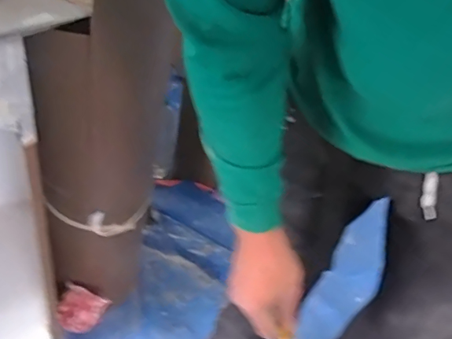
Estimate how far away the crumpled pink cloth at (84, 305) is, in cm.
120.0
